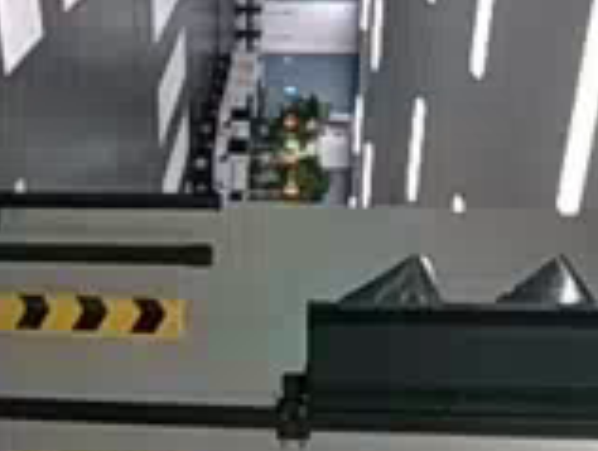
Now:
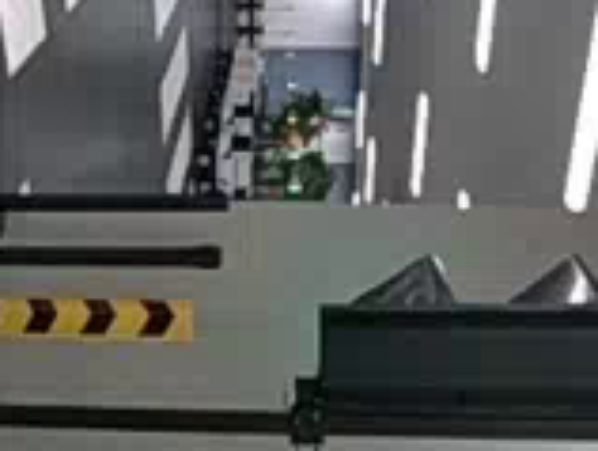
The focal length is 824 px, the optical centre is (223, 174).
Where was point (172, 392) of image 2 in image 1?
[163, 389]
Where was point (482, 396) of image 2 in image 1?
[467, 392]
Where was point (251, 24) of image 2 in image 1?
[249, 28]
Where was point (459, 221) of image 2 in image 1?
[452, 223]
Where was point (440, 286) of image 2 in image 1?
[429, 285]
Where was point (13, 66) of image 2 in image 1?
[9, 65]
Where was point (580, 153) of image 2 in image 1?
[574, 157]
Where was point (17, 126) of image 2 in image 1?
[13, 125]
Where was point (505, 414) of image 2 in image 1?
[489, 411]
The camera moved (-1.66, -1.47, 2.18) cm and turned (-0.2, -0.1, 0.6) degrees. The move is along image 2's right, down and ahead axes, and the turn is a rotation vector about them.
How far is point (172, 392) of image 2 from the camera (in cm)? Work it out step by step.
Same point in image 1: (163, 389)
Lens distortion: small
With the camera's turn undone = (163, 389) rotated by (0.2, 0.1, -0.6) degrees = (167, 387)
Shift in x = 167 - 172 = -5 px, too small to triangulate
Estimated depth ≈ 270.4 cm
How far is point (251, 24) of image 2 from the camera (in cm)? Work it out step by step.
Same point in image 1: (249, 28)
Lens distortion: small
With the camera's turn undone = (249, 28) rotated by (0.2, 0.1, -0.6) degrees = (249, 25)
Shift in x = 249 - 251 = -2 px, too small to triangulate
Estimated depth ≈ 1341.4 cm
